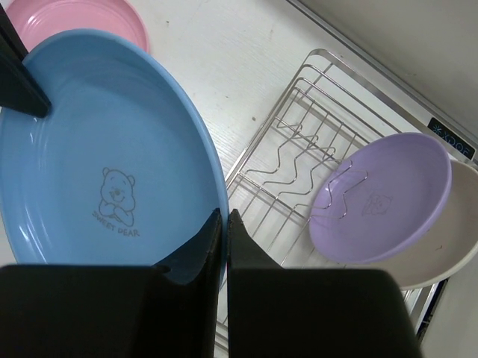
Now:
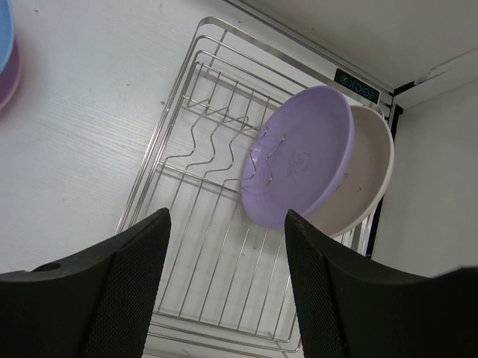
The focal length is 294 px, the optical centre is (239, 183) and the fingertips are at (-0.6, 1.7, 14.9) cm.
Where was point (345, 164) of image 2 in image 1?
[434, 219]
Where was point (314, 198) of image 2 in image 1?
[388, 245]
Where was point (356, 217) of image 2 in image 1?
[431, 277]
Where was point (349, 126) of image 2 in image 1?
[447, 180]
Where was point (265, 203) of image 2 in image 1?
[332, 236]
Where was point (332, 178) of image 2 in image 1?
[417, 230]
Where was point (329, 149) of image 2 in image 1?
[417, 198]
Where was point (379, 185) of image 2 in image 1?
[468, 248]
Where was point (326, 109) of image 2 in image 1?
[420, 157]
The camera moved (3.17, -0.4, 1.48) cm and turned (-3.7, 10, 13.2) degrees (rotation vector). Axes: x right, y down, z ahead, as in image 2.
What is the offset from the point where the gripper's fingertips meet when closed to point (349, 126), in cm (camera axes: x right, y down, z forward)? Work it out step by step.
Same point in image 1: (447, 180)
Lens distortion: small, but the point shifts too little to triangulate reliably
Depth ≈ 30.9 cm
Right of the camera ≈ 11.7 cm
Down from the camera ≈ -6.1 cm
Offset = (right, down, depth) − fingertips = (11.7, -6.1, 30.9) − (-0.6, 1.7, 14.9) = (12.3, -7.8, 16.0) cm
Between the fingers? no
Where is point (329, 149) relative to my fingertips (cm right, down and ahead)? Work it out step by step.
Same point in image 1: (417, 198)
Lens distortion: small
Without the rotation = (417, 198) rotated by (3.7, -10, -13.2) degrees = (351, 146)
Parallax in x = 351 − 329 = 22 px
Pixels from centre = 351 − 239 = 112 px
Depth = (focal length × move right − pixels from centre × move ahead) / parallax = (294 × 3.17 − 112 × 1.48) / 22 = (931.98 − 165.76) / 22 = 766.22 / 22 = 34.8 cm
Right of the camera = (x − centre x) × depth / focal length = (329 − 239) × 34.8 / 294 = 10.7 cm
Down from the camera = (y − centre y) × depth / focal length = (149 − 183) × 34.8 / 294 = -4.0 cm
Offset = (right, down, depth) − fingertips = (10.7, -4.0, 34.8) − (-0.6, 1.7, 14.9) = (11.3, -5.7, 19.9) cm
Between the fingers? no
